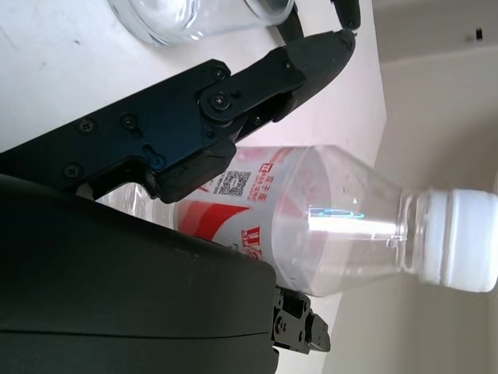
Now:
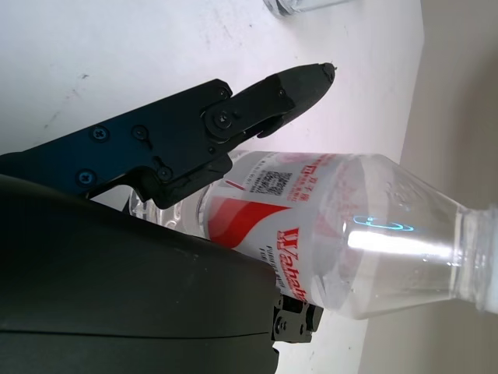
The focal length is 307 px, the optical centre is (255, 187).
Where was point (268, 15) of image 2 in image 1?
[128, 29]
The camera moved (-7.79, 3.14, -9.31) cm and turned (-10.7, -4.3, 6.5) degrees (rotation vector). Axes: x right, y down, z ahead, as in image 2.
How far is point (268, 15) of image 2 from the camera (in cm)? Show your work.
Match in image 1: (128, 29)
Lens distortion: small
Without the rotation = (128, 29) rotated by (10.7, 4.3, -6.5) degrees = (119, -29)
Shift in x = 119 - 268 = -149 px
Pixels from centre = 119 - 255 = -136 px
Depth = (focal length × move right - pixels from centre × move ahead) / shift = (307 × (-7.79) - (-136) × (-9.31)) / (-149) = (-2391.53 - 1266.16) / (-149) = -3657.69 / (-149) = 24.5 cm
